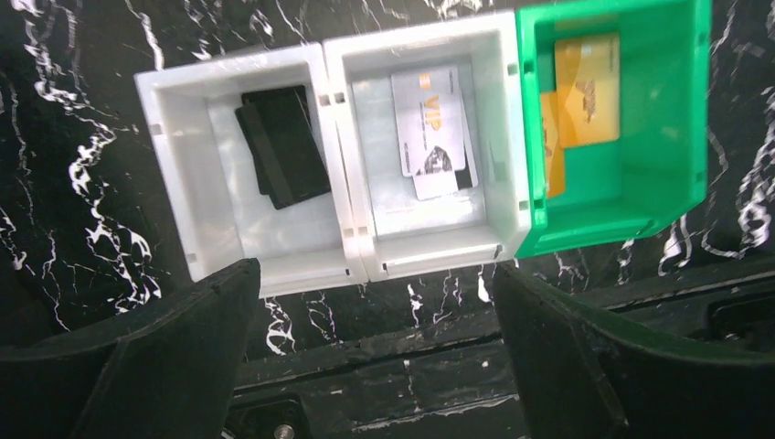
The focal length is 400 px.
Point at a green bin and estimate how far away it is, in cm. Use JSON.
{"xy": [636, 177], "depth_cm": 32.3}
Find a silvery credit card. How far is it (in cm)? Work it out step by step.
Pixel: (426, 89)
Edge pixels: (423, 69), (436, 172)
Size in the image = sqrt((436 - 423)^2 + (172 - 69)^2) = 104 px
True size: about 8.4 cm
Distance from the camera = focal length * true size / size in the image = 400 * 8.4 / 104 = 32.3 cm
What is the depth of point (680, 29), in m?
0.254
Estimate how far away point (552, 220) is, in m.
0.331
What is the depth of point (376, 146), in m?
0.334
